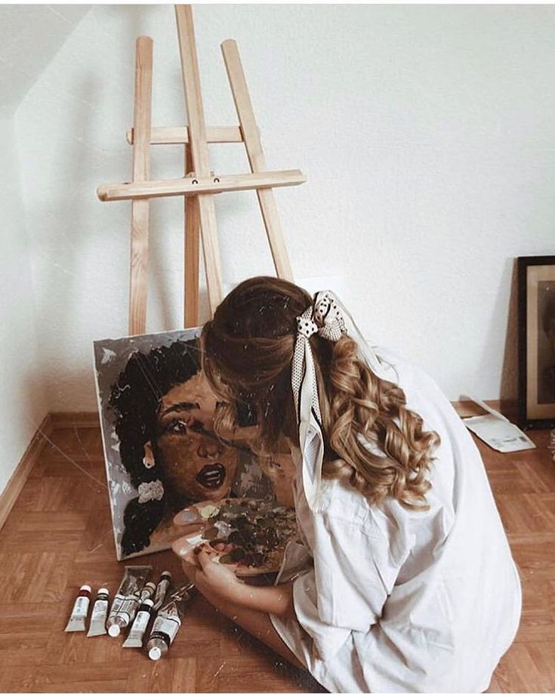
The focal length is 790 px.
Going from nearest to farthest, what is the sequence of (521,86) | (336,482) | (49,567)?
(336,482) < (49,567) < (521,86)

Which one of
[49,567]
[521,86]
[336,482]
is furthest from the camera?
[521,86]

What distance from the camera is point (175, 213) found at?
1903 mm

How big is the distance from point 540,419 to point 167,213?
43.2 inches

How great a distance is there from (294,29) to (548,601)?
4.28 feet

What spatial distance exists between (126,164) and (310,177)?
437 mm

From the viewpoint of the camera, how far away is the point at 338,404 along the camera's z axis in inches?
43.6

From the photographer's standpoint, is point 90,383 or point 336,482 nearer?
point 336,482

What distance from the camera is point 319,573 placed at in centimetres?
115

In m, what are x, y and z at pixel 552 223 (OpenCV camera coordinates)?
(0.70, -0.31, 2.01)

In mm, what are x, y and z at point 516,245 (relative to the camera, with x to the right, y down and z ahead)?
(605, -258, 2010)

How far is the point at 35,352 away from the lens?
1.98m

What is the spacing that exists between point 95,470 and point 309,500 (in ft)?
2.92

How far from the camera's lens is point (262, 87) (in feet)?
5.95

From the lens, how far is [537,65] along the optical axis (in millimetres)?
1851

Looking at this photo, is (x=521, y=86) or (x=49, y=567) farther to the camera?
(x=521, y=86)

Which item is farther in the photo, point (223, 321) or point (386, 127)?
point (386, 127)

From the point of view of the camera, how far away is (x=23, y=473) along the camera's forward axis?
6.00 feet

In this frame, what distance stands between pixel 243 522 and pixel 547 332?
987mm

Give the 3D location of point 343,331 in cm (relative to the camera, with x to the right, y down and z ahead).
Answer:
(9, -2, 112)

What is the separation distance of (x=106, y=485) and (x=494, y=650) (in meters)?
0.95

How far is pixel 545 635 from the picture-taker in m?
1.38

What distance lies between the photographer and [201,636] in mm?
1393
